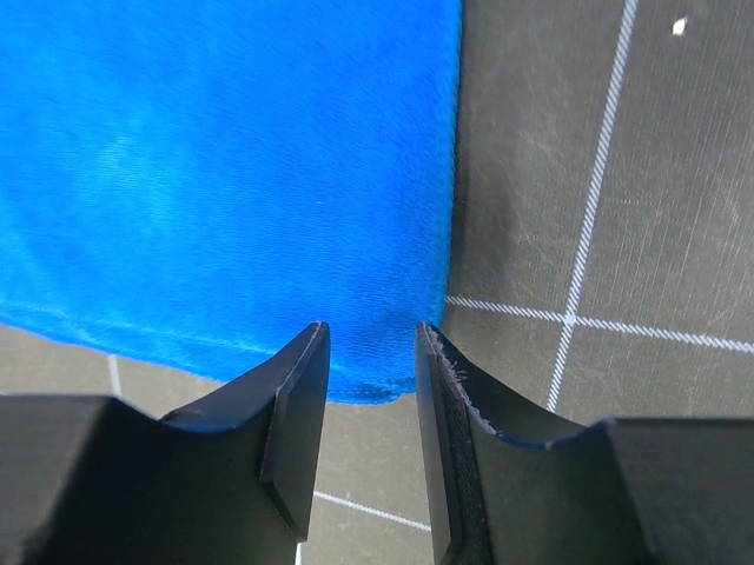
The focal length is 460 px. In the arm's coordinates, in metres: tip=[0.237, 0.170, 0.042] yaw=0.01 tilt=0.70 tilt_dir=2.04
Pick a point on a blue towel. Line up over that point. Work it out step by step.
Blue towel: pixel (226, 170)
Going straight down, the gripper lands at: (393, 314)
Gap right in the image ≈ -0.066 m
Gap up in the image ≈ 0.052 m
Image right, in the arm's axes = (cos(yaw), sin(yaw)) = (cos(0.01), sin(0.01)) = (1.000, 0.010)
Image up, in the arm's axes = (-sin(yaw), cos(yaw)) = (-0.010, 1.000)
Move = gap right × image right + gap up × image up = -0.066 × (1.000, 0.010) + 0.052 × (-0.010, 1.000) = (-0.067, 0.051) m
Target = tip + move = (0.237, 0.170) + (-0.067, 0.051) = (0.170, 0.221) m
Distance to move = √((-0.067)² + 0.051²) = 0.084 m
Already lined up (within 0.02 m)? 0.084 ≥ 0.02, so no
